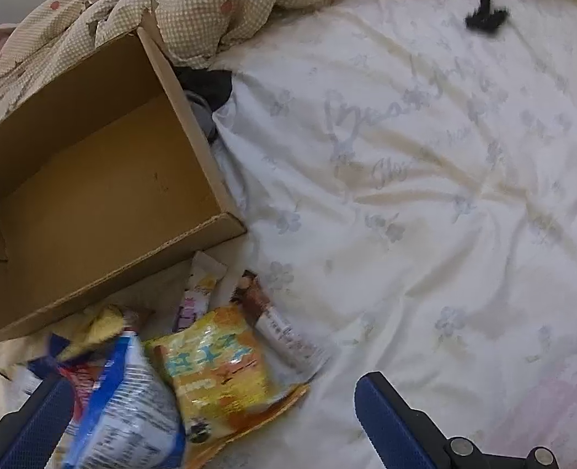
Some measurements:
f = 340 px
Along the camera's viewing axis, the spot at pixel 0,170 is 26.5 cm out.
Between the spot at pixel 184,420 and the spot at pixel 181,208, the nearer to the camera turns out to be the spot at pixel 184,420.
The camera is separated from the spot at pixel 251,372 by 19.4 cm.
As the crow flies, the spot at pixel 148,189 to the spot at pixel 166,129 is 6.5 cm.
